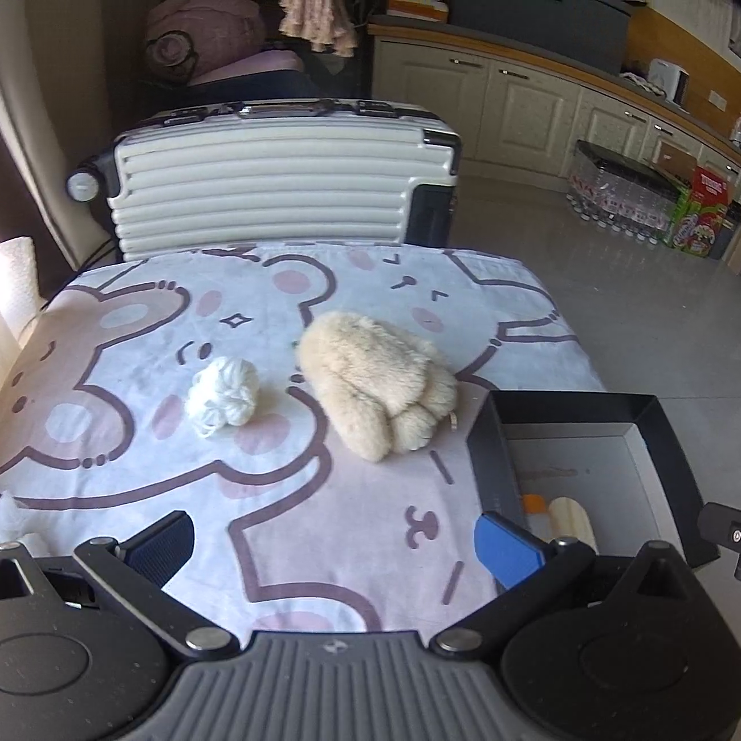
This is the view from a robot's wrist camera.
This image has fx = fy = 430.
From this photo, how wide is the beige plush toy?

11.4 cm

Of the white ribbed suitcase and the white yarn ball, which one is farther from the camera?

My answer is the white ribbed suitcase.

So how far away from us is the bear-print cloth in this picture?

It's roughly 37.8 cm from the lens.

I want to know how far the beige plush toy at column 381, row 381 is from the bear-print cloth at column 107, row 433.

Just about 26.8 cm.

